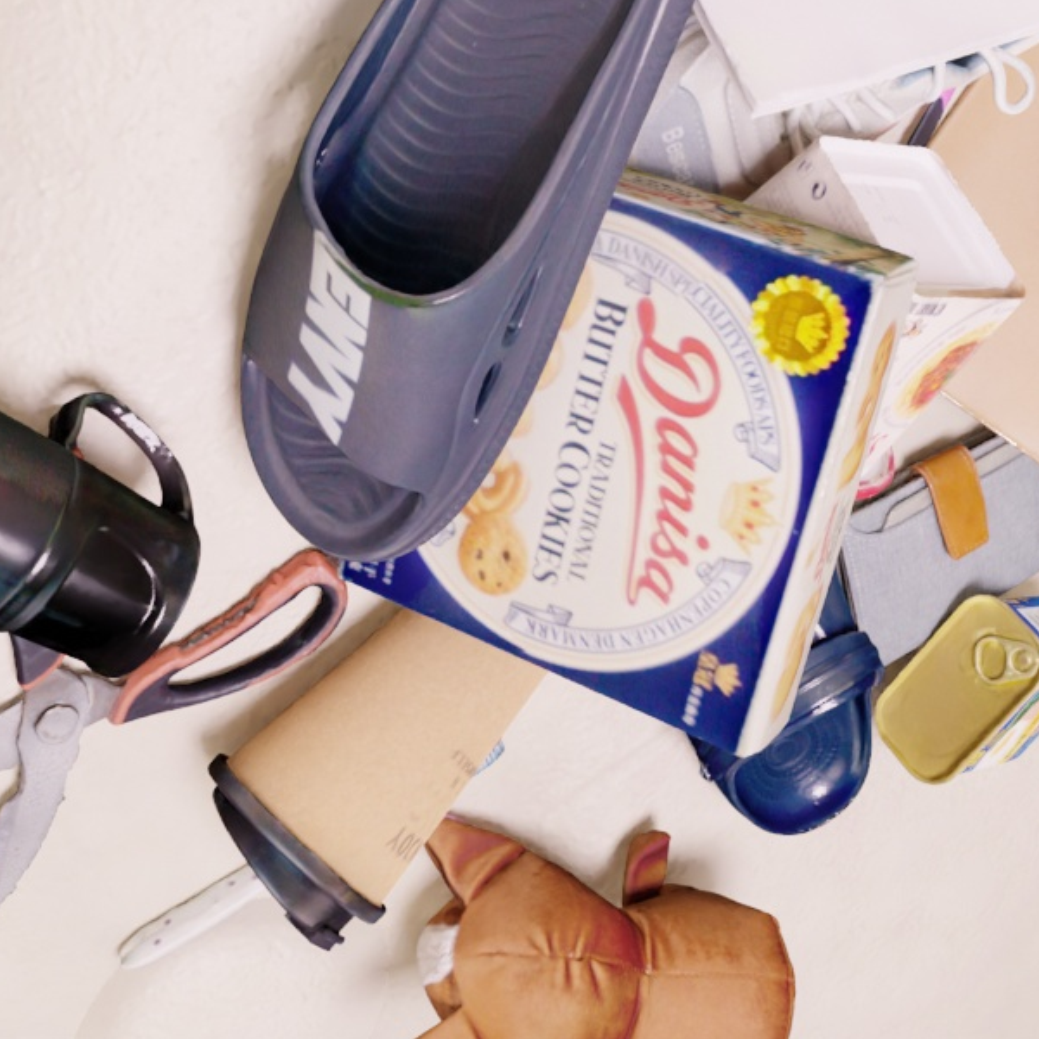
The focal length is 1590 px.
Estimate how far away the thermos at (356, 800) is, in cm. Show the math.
Opposite edges: (267, 889), (537, 666)
Real size across the view ≈ 14.3 cm
Size in pixels = √((537 - 267)² + (889 - 666)²) = 350 px
Depth = focal length · real size / size in pixels = 1590 · 14.3 / 350 = 65.0 cm
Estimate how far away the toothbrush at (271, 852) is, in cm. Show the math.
Opposite edges: (147, 921), (375, 921)
Real size across the view ≈ 10.0 cm
Size in pixels = 375 - 147 = 228 px
Depth = focal length · real size / size in pixels = 1590 · 10.0 / 228 = 69.7 cm
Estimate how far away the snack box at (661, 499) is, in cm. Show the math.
Opposite edges: (773, 213), (564, 678)
Real size across the view ≈ 18.5 cm
Size in pixels = √((773 - 564)² + (678 - 213)²) = 510 px
Depth = focal length · real size / size in pixels = 1590 · 18.5 / 510 = 57.7 cm
